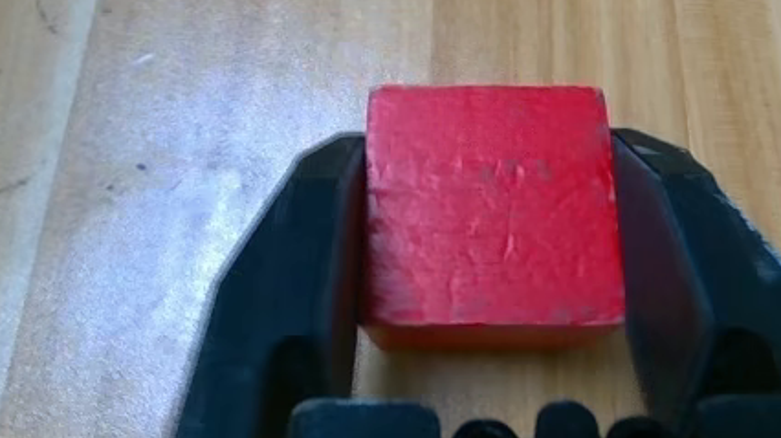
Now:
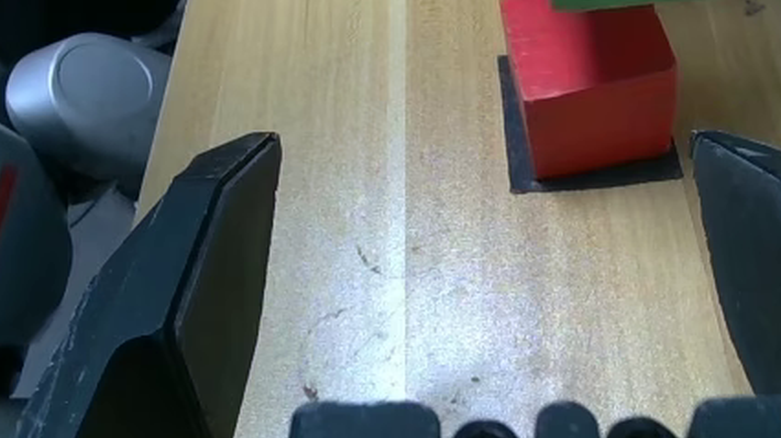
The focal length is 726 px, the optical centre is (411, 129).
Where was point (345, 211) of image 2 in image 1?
out of view
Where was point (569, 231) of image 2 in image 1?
[290, 15]
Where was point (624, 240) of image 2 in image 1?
[350, 34]
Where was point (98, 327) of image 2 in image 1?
on the gripper
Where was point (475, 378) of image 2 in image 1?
[141, 165]
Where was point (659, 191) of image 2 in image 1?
out of view
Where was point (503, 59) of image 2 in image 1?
out of view
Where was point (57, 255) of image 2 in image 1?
out of view
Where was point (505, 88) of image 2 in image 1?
out of view
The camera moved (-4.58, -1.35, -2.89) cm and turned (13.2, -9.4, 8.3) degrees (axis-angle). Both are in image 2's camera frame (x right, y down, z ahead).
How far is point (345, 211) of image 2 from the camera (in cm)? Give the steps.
Match in image 1: out of view, so can't triangulate
Depth by eye ≈ 22.6 cm
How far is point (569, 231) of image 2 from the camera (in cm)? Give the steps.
Match in image 1: (290, 15)
Lens distortion: small
Without the rotation = (290, 15) rotated by (-13.2, 9.4, -8.3) degrees = (408, 193)
Shift in x = 408 - 569 = -161 px
Pixels from centre = 408 - 411 = -3 px
Depth = (focal length × move right - pixels from centre × move ahead) / shift = (726 × (-4.58) - (-3) × (-2.89)) / (-161) = (-3325.08 - 8.67) / (-161) = -3333.75 / (-161) = 20.7 cm
